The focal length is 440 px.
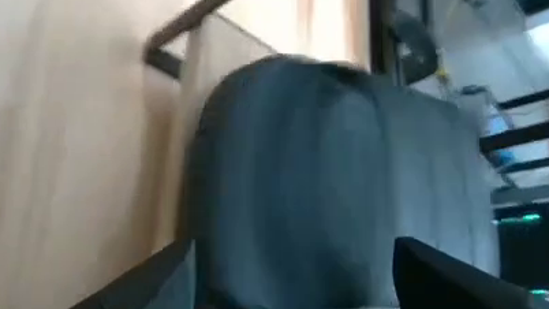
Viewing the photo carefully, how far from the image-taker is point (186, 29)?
0.681ft

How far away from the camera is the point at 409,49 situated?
394 mm

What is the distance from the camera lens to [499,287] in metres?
0.078

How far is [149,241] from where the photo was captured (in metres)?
0.189

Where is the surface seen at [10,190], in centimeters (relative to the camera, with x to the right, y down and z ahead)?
(-9.4, 1.3, 15.3)

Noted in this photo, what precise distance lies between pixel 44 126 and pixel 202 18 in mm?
78

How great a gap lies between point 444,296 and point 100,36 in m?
0.175

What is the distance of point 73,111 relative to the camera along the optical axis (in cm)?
17.7

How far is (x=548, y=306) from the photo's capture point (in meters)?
0.070

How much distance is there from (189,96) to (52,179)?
6.1cm

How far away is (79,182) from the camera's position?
6.78 inches

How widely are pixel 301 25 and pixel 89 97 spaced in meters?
0.177

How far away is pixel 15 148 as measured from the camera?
158 millimetres

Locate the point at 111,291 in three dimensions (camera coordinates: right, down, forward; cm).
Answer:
(-2.8, 2.3, 7.3)

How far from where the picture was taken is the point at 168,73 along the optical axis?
0.716 ft

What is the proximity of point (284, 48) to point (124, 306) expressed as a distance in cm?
24.9

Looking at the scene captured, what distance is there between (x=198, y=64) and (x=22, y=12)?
0.071 m

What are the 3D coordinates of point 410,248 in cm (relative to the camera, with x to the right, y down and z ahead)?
(3.0, 2.1, 9.8)
